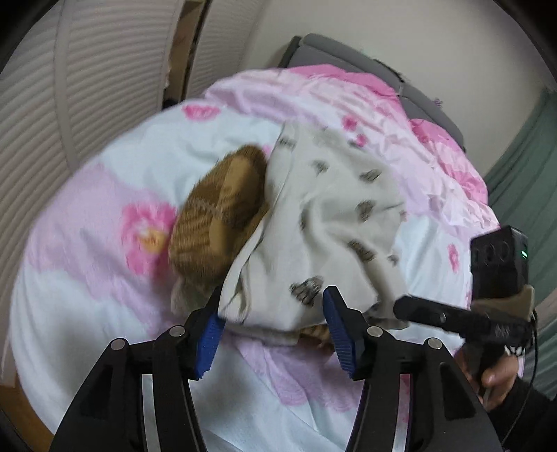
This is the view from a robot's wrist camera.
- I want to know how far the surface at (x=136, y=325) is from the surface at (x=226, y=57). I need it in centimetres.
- 192.0 cm.
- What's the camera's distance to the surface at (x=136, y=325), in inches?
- 5.6 in.
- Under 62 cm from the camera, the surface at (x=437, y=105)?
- No.
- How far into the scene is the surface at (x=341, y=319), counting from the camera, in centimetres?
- 8.8 cm.
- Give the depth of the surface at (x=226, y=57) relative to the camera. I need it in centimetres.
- 125.4 cm.
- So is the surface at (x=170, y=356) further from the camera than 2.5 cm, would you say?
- Yes.
